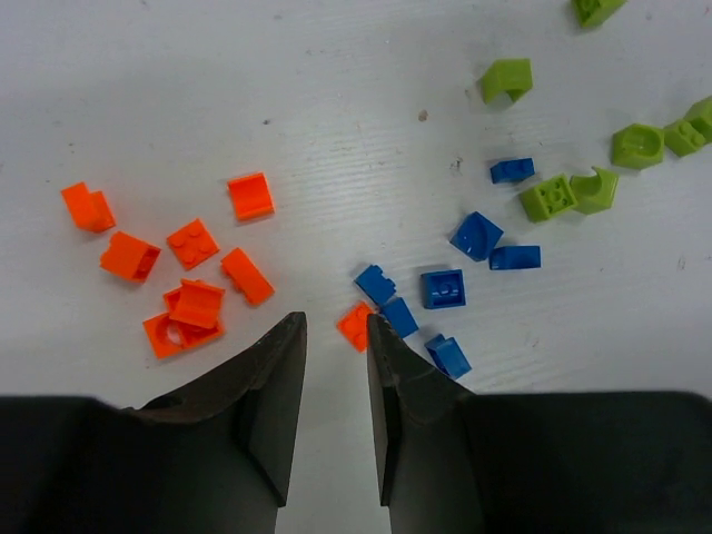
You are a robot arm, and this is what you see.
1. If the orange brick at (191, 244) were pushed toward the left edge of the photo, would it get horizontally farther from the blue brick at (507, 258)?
Yes
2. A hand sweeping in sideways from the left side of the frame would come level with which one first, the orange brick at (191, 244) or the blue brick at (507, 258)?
The orange brick
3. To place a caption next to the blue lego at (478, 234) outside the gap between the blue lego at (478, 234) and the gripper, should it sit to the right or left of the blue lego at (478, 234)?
Right
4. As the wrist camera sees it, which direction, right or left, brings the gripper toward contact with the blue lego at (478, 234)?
Right
